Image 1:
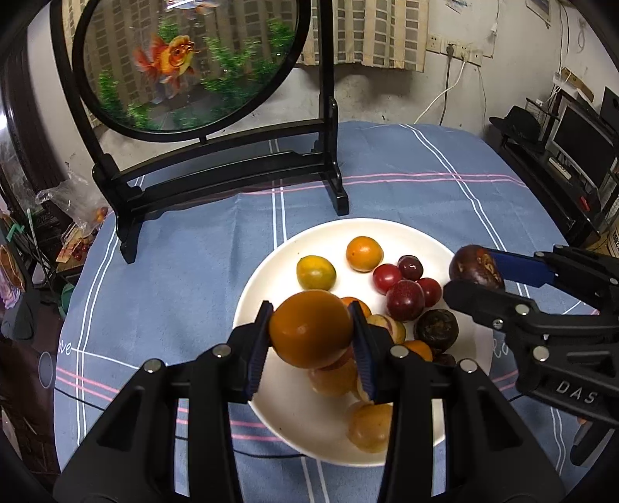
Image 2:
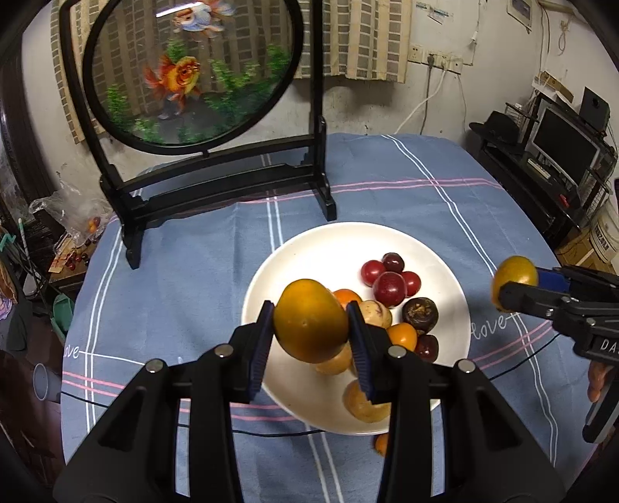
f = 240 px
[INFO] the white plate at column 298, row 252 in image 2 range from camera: 11.7 inches
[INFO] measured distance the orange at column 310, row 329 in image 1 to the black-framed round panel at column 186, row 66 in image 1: 11.6 inches
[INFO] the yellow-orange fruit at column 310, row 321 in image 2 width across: 1.5 inches
